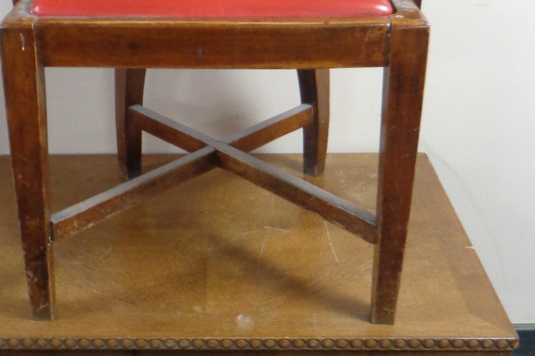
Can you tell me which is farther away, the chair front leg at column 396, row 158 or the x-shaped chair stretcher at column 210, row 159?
the x-shaped chair stretcher
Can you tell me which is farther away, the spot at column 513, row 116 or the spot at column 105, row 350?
the spot at column 513, row 116
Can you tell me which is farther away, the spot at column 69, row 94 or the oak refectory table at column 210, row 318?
the spot at column 69, row 94
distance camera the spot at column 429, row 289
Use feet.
5.4 ft
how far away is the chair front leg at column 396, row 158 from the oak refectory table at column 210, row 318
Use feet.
1.1 ft
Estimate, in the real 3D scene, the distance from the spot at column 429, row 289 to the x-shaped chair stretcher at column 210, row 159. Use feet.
1.2 ft
